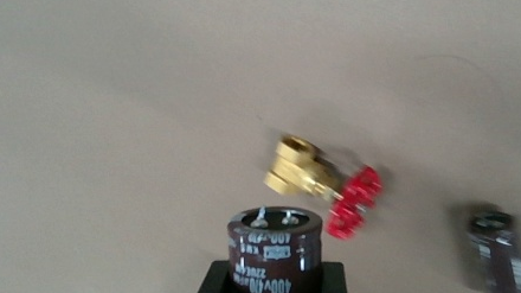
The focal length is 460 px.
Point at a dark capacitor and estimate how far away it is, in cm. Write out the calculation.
Position in the image: (275, 290)
Edges: (233, 291), (322, 290)
Apparent span = √((322 − 233)² + (291 − 290)²) = 89 px
True span ≈ 2.7 cm
Distance = focal length × true span / apparent span = 460 × 2.7 / 89 = 14.0 cm
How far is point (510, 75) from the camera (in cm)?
28.0
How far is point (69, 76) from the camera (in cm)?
35.6
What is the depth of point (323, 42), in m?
0.302
